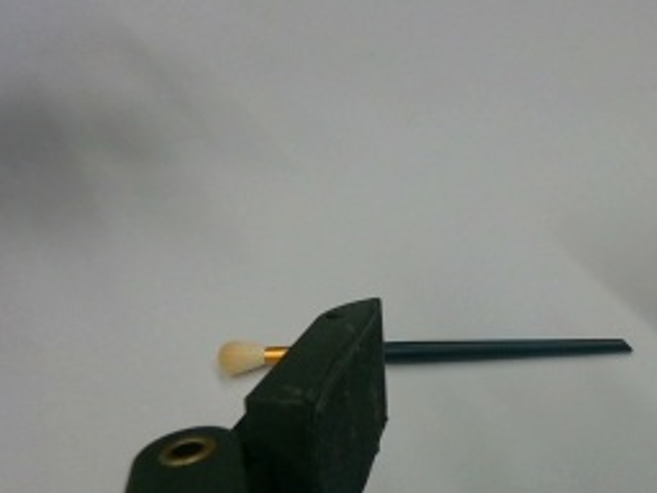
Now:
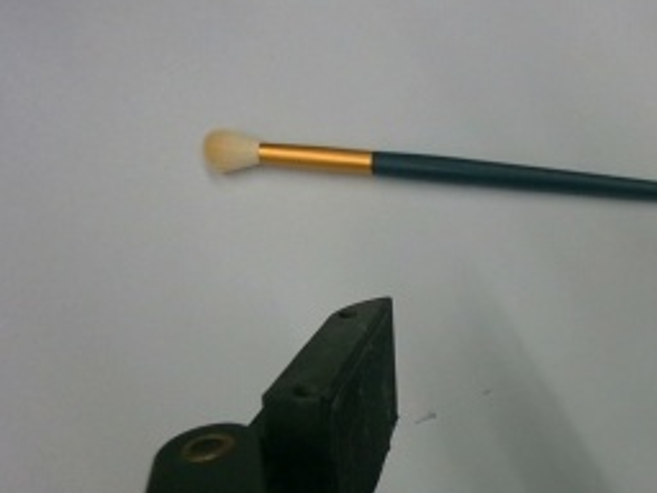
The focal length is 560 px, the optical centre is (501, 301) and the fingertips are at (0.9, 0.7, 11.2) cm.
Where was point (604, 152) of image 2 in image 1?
[539, 325]
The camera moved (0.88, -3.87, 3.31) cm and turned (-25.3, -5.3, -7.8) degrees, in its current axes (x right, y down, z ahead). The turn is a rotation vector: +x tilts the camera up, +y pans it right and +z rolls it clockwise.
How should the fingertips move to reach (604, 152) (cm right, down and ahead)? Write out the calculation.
Match in image 1: (539, 325)
Lens distortion: small
Without the rotation = (539, 325) rotated by (25.3, 5.3, 7.8) degrees = (612, 74)
Shift in y = 74 - 152 = -78 px
Pixels from centre = 74 - 301 = -227 px
Depth = (focal length * move down - pixels from centre * move ahead) / shift = (560 * (-3.87) - (-227) * 3.31) / (-78) = (-2167.2 - (-751.37)) / (-78) = -1415.83 / (-78) = 18.2 cm
Right of the camera = (x - centre x) * depth / focal length = (604 - 501) * 18.2 / 560 = 3.3 cm
Down from the camera = (y - centre y) * depth / focal length = (152 - 301) * 18.2 / 560 = -4.8 cm
Offset = (right, down, depth) - fingertips = (3.3, -4.8, 18.2) - (0.9, 0.7, 11.2) = (2.4, -5.5, 7.0) cm
Would the fingertips close on that exact spot? no
